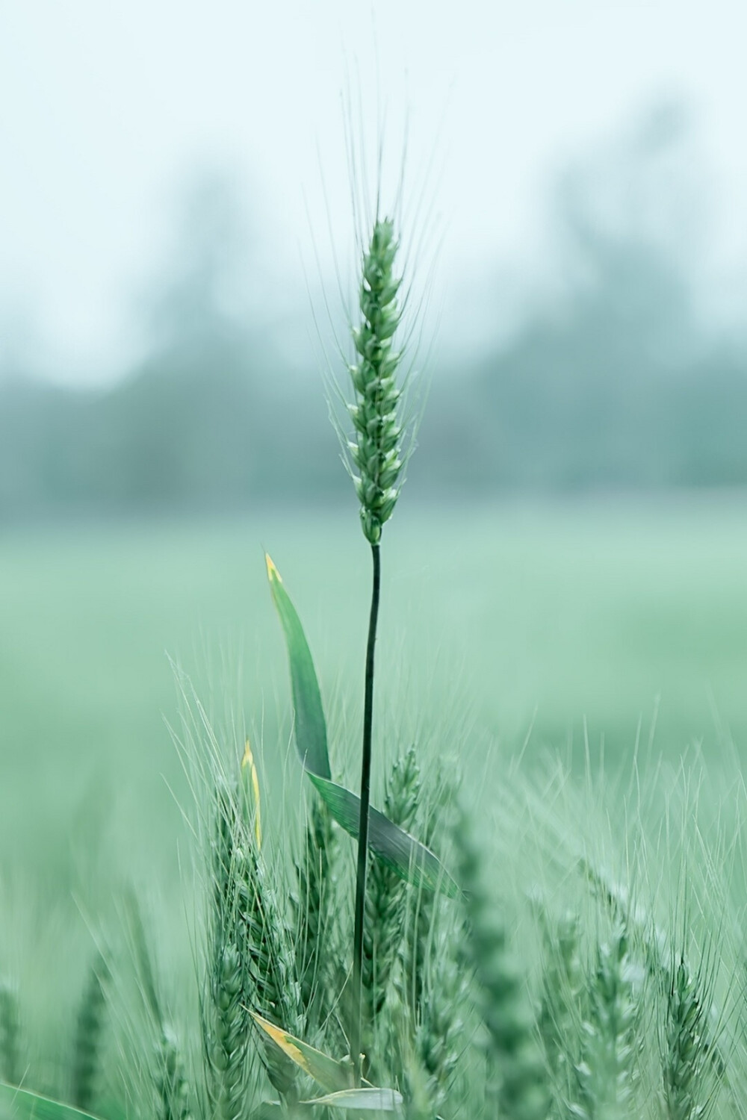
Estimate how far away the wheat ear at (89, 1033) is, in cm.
123.6
